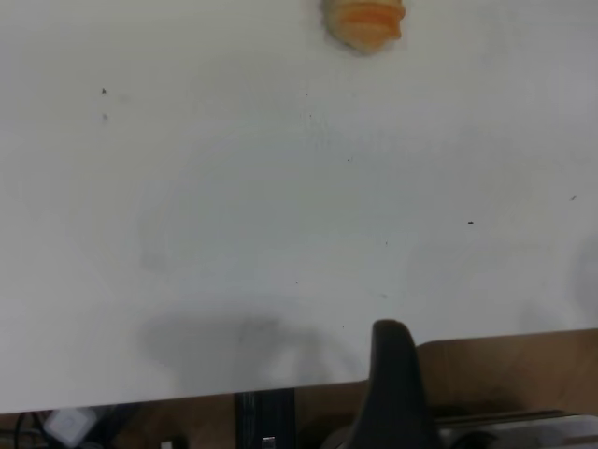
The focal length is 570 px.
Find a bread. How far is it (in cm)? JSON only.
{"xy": [364, 23], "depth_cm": 42.7}
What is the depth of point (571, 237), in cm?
45.5
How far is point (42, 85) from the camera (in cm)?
43.6
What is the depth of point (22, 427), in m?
1.156
